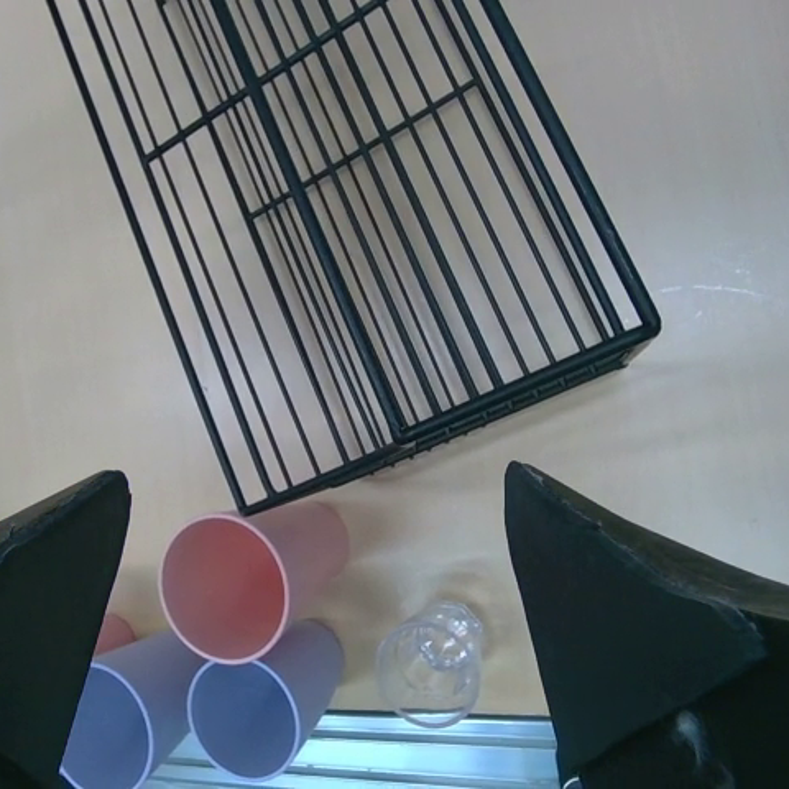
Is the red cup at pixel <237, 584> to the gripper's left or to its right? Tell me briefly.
The answer is left.
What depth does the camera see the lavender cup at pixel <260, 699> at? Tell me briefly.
It's roughly 447 mm from the lens.
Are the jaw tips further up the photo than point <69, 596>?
Yes.
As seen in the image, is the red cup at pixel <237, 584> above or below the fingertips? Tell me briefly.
The red cup at pixel <237, 584> appears below the fingertips in the image.
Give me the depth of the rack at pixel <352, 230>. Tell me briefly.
Approximately 472 mm.
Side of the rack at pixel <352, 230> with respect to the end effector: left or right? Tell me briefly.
The rack at pixel <352, 230>? right.
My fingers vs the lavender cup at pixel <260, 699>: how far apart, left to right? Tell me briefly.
47 mm to the left, roughly.
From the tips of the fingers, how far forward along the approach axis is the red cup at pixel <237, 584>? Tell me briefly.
I'd say 102 mm.
